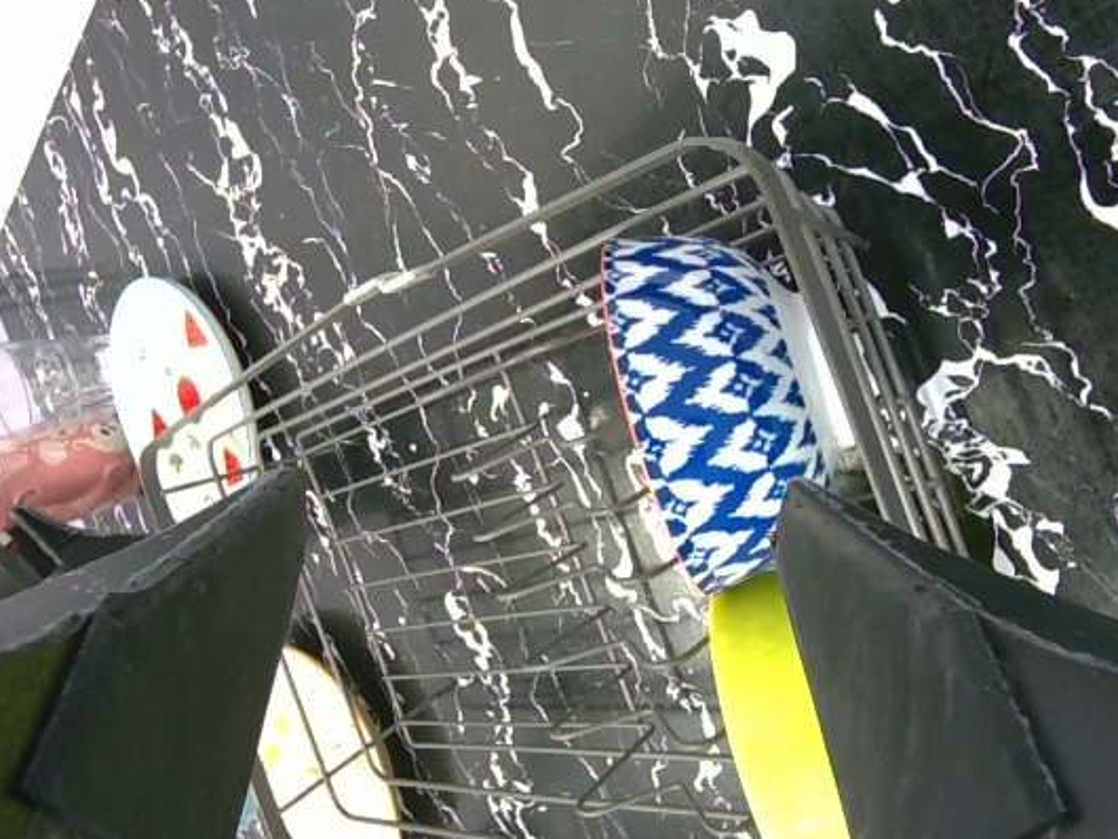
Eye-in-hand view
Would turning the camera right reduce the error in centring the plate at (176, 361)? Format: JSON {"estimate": "no"}
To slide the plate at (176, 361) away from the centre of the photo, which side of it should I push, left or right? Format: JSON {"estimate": "right"}
